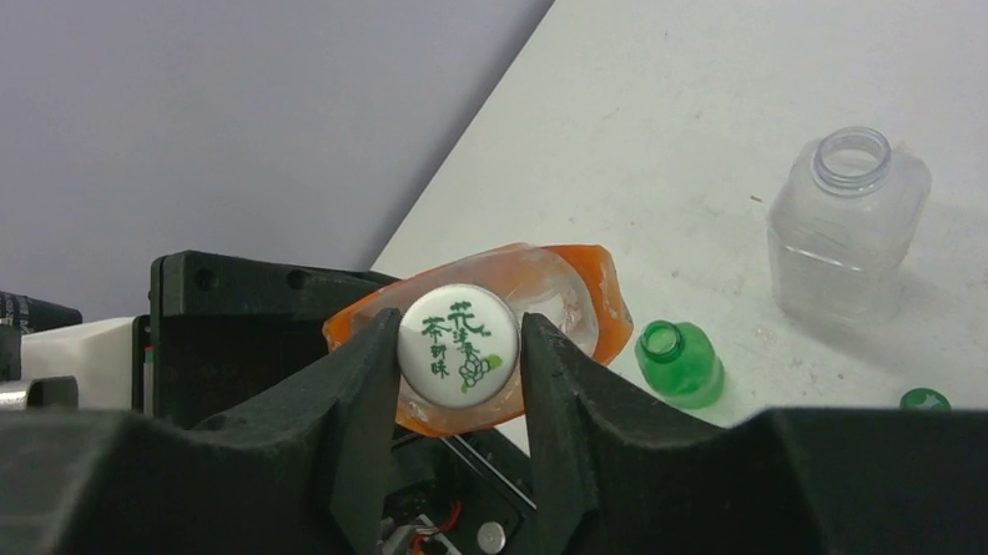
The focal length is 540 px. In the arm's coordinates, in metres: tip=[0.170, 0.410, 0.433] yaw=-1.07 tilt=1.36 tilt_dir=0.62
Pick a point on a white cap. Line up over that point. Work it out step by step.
White cap: pixel (458, 331)
Spot straight below the gripper: (460, 321)
Gap right in the image ≈ 0.007 m
Gap up in the image ≈ -0.007 m
Image right, in the arm's axes = (cos(yaw), sin(yaw)) = (cos(-1.07), sin(-1.07)) = (0.480, -0.877)
Image up, in the arm's axes = (-sin(yaw), cos(yaw)) = (0.877, 0.480)
Move = gap right × image right + gap up × image up = 0.007 × (0.480, -0.877) + (-0.007) × (0.877, 0.480) = (-0.003, -0.009) m
Target = tip + move = (0.170, 0.410) + (-0.003, -0.009) = (0.167, 0.401) m
Length of the move = √((-0.003)² + (-0.009)²) = 0.009 m
Lined up before moving (within 0.02 m)? 0.009 < 0.02, so yes
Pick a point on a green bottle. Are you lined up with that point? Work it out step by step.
Green bottle: pixel (679, 362)
Spot straight below the gripper: (460, 321)
Gap right in the image ≈ 0.020 m
Gap up in the image ≈ 0.053 m, ignoring height (the point only appears below the landing spot because of the viewpoint)
Image right, in the arm's axes = (cos(yaw), sin(yaw)) = (cos(-1.07), sin(-1.07)) = (0.480, -0.877)
Image up, in the arm's axes = (-sin(yaw), cos(yaw)) = (0.877, 0.480)
Move = gap right × image right + gap up × image up = 0.020 × (0.480, -0.877) + 0.053 × (0.877, 0.480) = (0.056, 0.008) m
Target = tip + move = (0.170, 0.410) + (0.056, 0.008) = (0.226, 0.418) m
Length of the move = √(0.056² + 0.008²) = 0.057 m
Lined up (within 0.02 m)? 0.057 ≥ 0.02, so no
